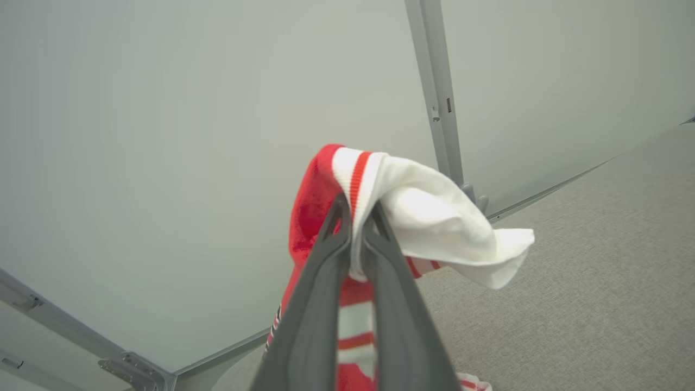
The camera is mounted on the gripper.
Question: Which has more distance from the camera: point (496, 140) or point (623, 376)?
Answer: In terms of distance to the camera, between point (623, 376) and point (496, 140) the larger belongs to point (496, 140).

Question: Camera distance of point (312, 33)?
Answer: Relative to the camera, point (312, 33) sits at a depth of 43.7 centimeters.

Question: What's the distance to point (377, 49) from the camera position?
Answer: Point (377, 49) is at a depth of 48.4 centimeters.

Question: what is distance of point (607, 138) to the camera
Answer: As far as I can tell, point (607, 138) is 72.1 centimeters from the camera.

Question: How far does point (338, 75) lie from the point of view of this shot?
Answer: In this image, the depth of point (338, 75) is roughly 47.6 centimeters.

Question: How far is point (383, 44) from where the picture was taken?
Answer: Relative to the camera, point (383, 44) sits at a depth of 48.6 centimeters.

